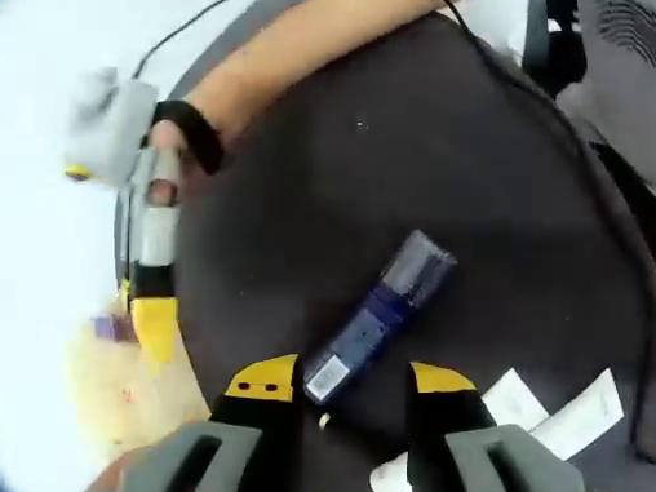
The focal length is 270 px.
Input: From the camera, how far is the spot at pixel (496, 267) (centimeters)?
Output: Approximately 12.8 centimeters.
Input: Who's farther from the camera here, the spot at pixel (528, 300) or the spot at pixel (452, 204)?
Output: The spot at pixel (452, 204) is deeper.
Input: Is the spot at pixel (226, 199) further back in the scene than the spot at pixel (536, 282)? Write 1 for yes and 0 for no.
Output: 1
